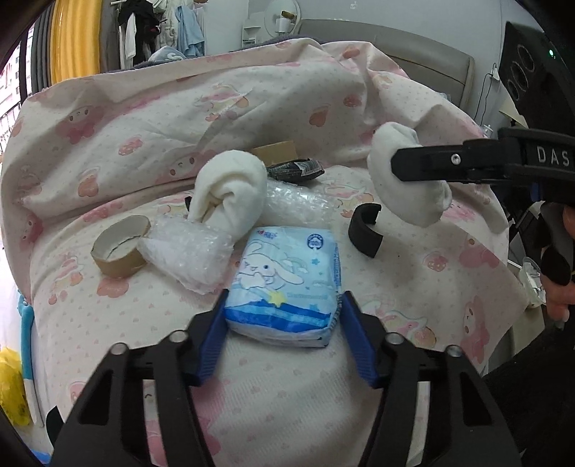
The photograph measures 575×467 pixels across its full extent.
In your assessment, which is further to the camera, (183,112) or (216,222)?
(183,112)

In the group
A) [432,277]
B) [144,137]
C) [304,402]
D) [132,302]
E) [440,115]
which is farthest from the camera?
[440,115]

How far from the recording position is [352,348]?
91mm

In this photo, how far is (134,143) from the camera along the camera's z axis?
17.0 centimetres

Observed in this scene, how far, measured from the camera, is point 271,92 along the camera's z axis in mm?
203

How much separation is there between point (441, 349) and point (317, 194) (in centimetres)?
14.2

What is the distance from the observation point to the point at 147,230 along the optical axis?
13.7 centimetres

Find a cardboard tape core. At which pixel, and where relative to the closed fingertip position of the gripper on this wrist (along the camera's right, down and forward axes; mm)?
(120, 248), offset (-134, -27, 14)

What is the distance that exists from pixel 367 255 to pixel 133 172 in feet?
0.749

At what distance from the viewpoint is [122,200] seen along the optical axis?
0.592 feet

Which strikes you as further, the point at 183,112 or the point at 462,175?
the point at 183,112

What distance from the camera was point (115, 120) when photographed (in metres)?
0.173

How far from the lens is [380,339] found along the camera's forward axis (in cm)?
7.8

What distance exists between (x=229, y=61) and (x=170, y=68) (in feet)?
0.235

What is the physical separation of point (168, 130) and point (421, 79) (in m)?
1.709

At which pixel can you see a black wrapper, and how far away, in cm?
[295, 169], 19.3 cm

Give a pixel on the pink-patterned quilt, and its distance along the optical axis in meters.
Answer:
(144, 119), 0.174 meters

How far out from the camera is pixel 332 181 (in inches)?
9.18

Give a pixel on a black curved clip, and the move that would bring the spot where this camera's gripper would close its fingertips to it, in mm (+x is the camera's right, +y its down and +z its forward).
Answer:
(367, 230), offset (60, -41, 25)

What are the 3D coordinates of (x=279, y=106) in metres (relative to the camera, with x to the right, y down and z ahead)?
(-0.007, -0.142, 0.208)

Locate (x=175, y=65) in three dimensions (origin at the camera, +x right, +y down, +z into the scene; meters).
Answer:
(-0.127, -0.199, 0.172)
